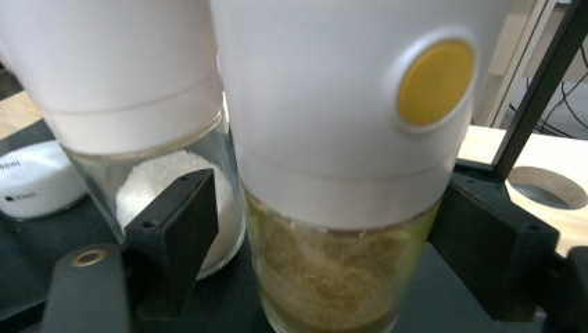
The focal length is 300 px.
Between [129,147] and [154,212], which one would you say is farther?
[129,147]

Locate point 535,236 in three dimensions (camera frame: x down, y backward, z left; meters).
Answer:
(0.015, -0.064, -0.052)

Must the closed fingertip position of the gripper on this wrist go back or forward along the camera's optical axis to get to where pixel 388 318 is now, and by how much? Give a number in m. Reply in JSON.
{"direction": "back", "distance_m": 0.029}

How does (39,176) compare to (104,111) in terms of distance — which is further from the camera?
(39,176)

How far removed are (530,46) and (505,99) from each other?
0.223 meters

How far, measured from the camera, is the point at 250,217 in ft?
0.226

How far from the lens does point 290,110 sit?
0.042m

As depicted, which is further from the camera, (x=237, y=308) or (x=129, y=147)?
(x=237, y=308)

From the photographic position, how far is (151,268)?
0.069 m

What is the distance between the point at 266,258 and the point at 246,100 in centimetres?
4.0

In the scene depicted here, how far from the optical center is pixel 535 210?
202mm

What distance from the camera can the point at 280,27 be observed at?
36 millimetres

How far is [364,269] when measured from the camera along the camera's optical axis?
0.205ft

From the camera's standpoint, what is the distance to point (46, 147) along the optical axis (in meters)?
0.173

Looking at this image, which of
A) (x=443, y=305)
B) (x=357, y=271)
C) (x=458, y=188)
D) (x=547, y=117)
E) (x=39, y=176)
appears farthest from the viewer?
(x=547, y=117)

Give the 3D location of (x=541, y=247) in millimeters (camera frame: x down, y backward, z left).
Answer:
(18, -65, -54)

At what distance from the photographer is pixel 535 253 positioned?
0.065m

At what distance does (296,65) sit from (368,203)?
25mm

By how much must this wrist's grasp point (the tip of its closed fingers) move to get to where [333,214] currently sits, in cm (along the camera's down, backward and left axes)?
(0.2, 6.0, 0.2)

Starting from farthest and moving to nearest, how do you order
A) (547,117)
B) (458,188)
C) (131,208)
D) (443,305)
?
(547,117), (443,305), (131,208), (458,188)

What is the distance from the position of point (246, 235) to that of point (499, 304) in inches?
4.94

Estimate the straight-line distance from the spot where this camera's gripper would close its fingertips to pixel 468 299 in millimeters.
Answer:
95

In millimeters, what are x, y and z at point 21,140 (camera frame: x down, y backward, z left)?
(-22, -253, 230)

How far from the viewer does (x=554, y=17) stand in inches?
42.40

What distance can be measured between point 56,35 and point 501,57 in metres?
1.507

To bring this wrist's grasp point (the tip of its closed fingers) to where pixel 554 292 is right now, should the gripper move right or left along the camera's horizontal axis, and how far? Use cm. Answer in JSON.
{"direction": "right", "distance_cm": 4.6}
